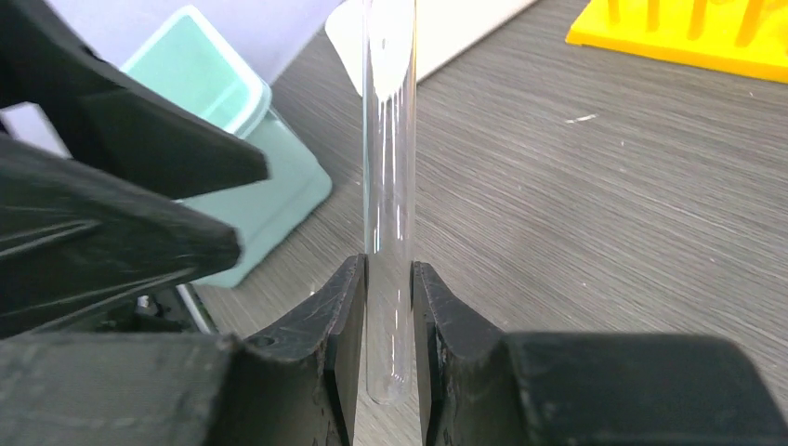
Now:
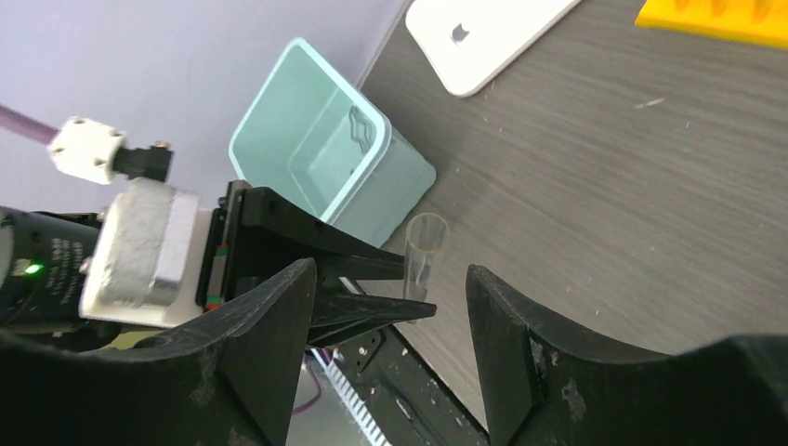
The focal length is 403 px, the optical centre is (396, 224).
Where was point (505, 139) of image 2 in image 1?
[417, 151]
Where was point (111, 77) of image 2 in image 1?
out of view
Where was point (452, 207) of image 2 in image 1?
[345, 226]
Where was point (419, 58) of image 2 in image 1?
[336, 65]
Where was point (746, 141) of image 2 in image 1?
[688, 163]
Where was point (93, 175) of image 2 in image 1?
moved
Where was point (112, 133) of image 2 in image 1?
moved
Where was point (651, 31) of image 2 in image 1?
[584, 48]
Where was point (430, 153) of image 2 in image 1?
[330, 164]
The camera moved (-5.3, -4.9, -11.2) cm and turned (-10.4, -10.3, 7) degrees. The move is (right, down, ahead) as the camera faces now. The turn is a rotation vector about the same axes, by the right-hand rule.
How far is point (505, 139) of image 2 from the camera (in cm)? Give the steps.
Same point in image 1: (417, 151)
Lens distortion: small
Without the rotation = (417, 151) rotated by (10.4, 10.3, -7) degrees = (480, 62)
Parallax in y = 62 - 139 = -77 px
Pixels from centre = 62 - 224 = -162 px
Depth = (focal length * move down - pixels from centre * move ahead) / parallax = (403 * (-4.9) - (-162) * (-11.2)) / (-77) = (-1974.7 - 1814.4) / (-77) = -3789.1 / (-77) = 49.2 cm
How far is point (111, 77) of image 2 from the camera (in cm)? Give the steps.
Same point in image 1: out of view, so can't triangulate
Depth by eye: about 55.0 cm
